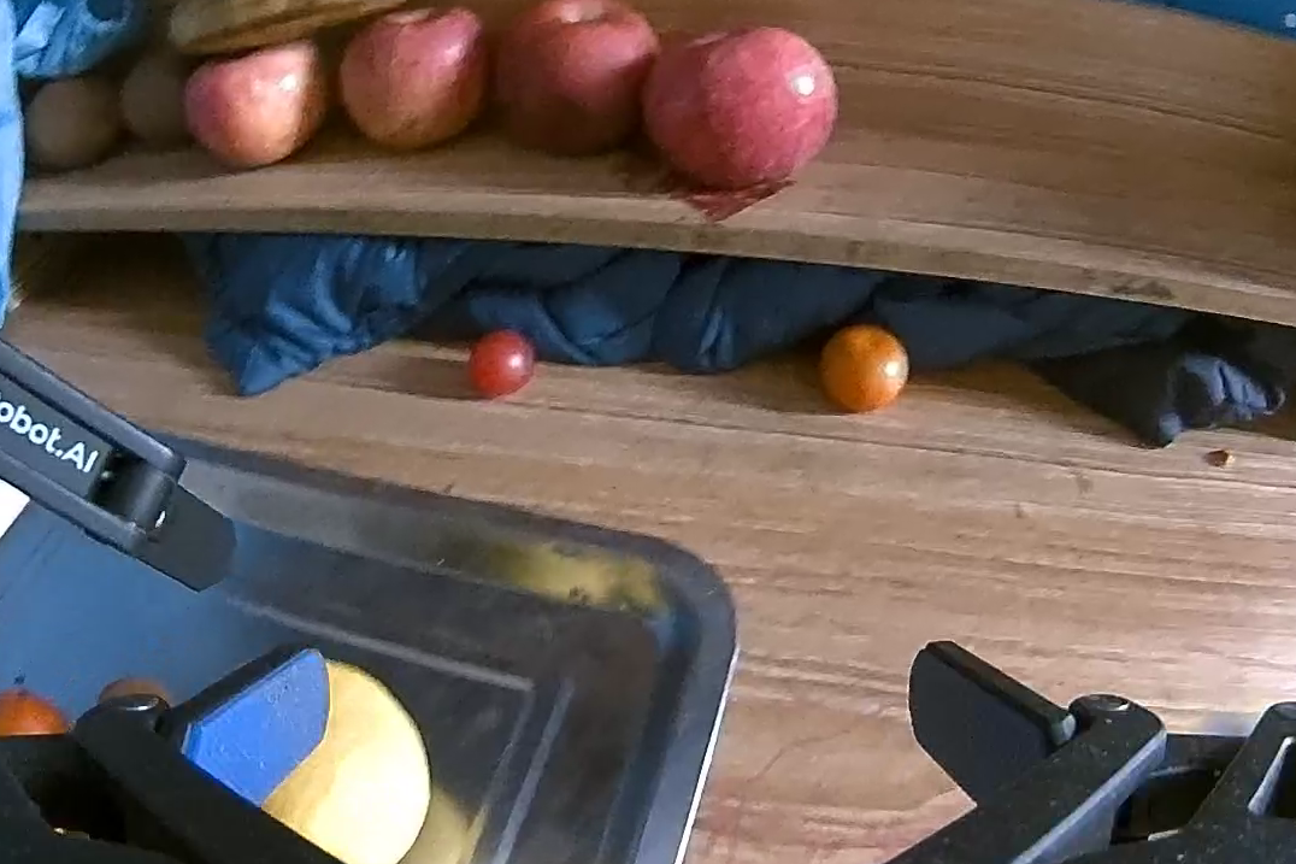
Could you work out the distance between the dark blue cloth at pixel <290, 301> and the red cherry tomato at pixel <504, 356>, in inches? Roughly is fine. Don't use digits.
four inches

Check whether the width of the small orange at pixel <865, 366> is under 0.6 inches.
no

what depth is the red cherry tomato at pixel <504, 356> at
(in inches) Roughly is fine. Don't use digits.
thirteen inches

